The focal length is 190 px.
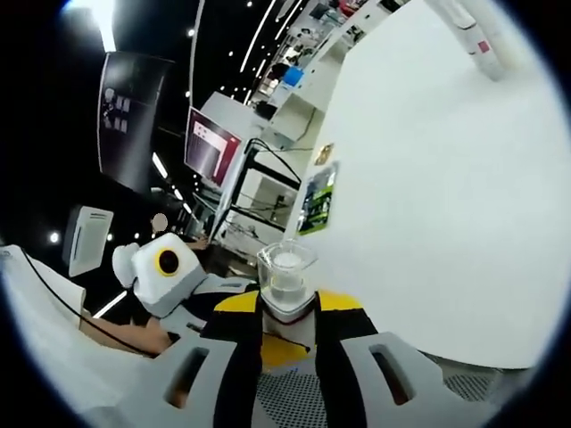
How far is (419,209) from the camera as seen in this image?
0.584 ft

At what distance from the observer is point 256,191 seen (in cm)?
204.6

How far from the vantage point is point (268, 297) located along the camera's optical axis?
0.099 m

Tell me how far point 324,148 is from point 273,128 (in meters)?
3.458

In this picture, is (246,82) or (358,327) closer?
(358,327)

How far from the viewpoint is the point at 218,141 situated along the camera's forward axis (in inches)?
23.13

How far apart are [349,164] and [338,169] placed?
1.35 inches

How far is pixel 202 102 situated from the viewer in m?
3.975

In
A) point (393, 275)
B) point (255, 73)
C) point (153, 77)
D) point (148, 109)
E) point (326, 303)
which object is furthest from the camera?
point (255, 73)

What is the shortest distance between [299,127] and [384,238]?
148.29 inches

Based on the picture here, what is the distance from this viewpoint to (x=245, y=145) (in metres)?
0.535

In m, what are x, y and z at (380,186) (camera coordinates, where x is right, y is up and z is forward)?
(0.138, 0.035, 0.255)

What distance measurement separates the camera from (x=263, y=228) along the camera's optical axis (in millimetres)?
1860

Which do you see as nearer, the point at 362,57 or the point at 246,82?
the point at 362,57

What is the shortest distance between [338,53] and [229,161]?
9.406 feet

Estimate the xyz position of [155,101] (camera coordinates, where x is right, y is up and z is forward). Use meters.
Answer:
(-0.426, 0.355, 0.425)

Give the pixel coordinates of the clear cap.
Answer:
(286, 272)

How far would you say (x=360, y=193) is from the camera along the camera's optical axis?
0.289 meters
